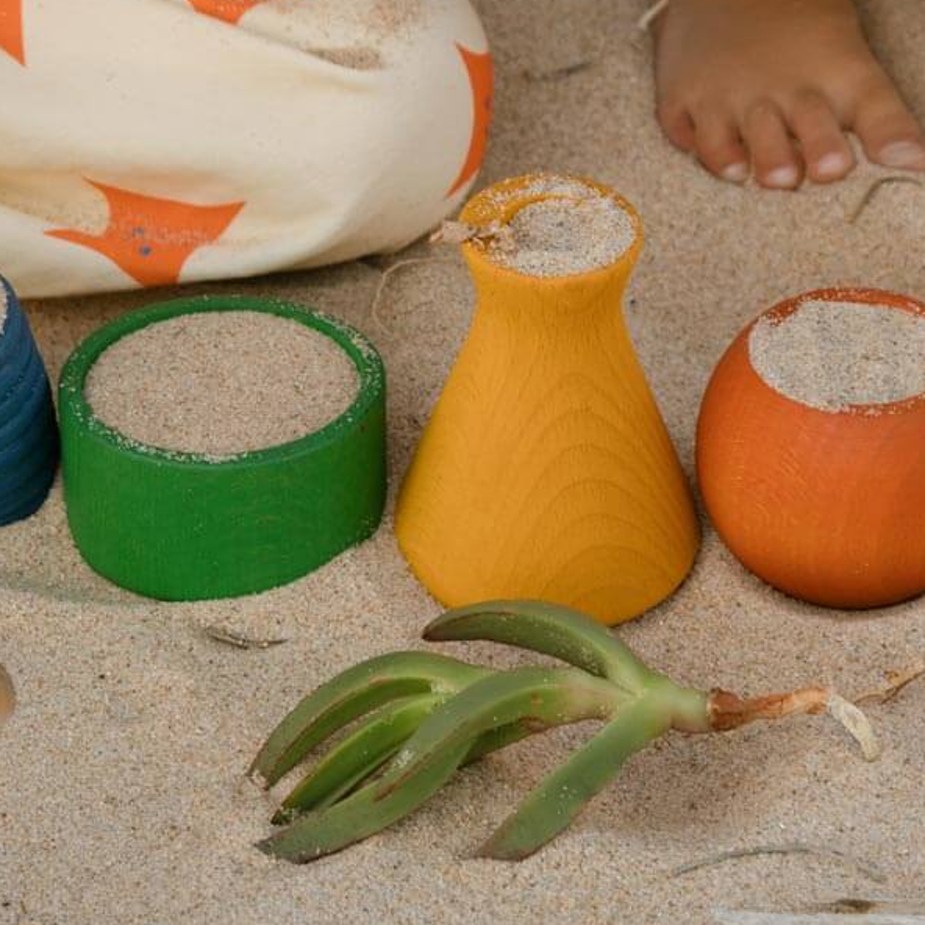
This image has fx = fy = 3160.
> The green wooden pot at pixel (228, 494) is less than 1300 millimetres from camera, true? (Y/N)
Y
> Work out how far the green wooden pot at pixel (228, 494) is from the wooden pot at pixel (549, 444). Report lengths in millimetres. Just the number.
69
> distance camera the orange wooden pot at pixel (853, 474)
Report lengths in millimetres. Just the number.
655
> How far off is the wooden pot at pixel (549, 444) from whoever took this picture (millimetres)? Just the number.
666
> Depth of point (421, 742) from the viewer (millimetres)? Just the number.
612
